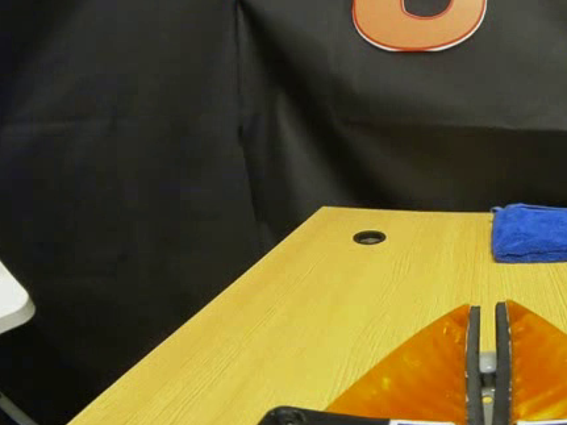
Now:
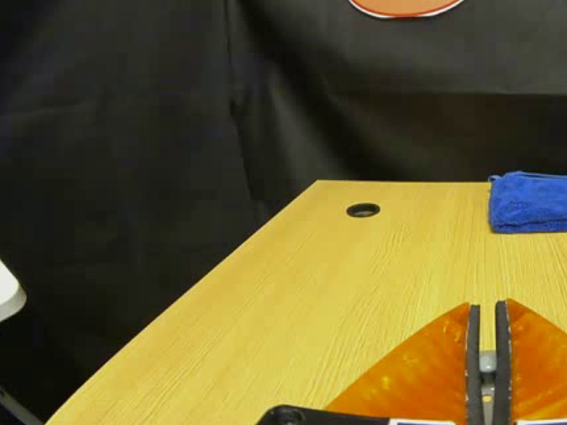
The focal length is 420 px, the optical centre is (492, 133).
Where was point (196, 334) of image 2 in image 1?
[211, 353]
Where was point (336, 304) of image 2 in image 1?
[347, 327]
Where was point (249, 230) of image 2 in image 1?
[252, 252]
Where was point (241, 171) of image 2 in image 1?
[247, 195]
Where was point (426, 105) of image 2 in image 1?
[432, 137]
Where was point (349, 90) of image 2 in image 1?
[356, 119]
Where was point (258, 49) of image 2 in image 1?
[267, 75]
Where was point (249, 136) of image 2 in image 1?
[255, 159]
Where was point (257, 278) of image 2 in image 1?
[268, 300]
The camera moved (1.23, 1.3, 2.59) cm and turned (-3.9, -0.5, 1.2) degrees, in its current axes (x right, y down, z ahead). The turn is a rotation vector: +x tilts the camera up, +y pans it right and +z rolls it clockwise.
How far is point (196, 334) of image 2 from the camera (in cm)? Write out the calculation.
Match in image 1: (211, 353)
Lens distortion: too large to triangulate
Depth ≈ 26.9 cm
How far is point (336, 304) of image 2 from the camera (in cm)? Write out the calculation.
Match in image 1: (347, 327)
Lens distortion: too large to triangulate
Depth ≈ 36.2 cm
